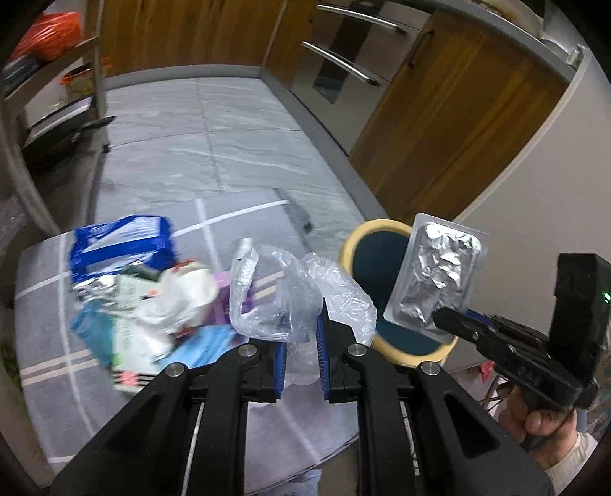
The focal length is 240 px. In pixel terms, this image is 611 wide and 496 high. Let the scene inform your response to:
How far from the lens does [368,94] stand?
0.61 m

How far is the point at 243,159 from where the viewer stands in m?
0.77

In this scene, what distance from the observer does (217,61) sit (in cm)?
103.6

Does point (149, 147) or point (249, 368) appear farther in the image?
point (149, 147)

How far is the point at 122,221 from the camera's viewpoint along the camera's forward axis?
243 millimetres

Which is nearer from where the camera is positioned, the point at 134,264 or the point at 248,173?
the point at 134,264

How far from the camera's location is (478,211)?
1.113 feet

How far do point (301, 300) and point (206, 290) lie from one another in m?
0.13

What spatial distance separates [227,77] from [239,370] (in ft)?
5.50

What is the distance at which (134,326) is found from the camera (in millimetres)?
186

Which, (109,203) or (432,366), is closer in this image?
(432,366)

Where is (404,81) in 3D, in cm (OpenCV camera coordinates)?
(28.7, -47.3, 48.2)

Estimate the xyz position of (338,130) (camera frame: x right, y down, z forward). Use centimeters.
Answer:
(13.3, -44.7, 78.8)

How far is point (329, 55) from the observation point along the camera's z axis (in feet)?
2.09

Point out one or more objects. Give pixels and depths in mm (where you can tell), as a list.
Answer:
- clear plastic bag (298, 298)
- foil blister pack (435, 275): 163 mm
- blue-and-white packet (118, 244): 225 mm
- grey mat (267, 439): 197 mm

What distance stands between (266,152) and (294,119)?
0.36 metres

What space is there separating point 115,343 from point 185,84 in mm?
1448

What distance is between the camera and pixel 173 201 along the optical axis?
588mm
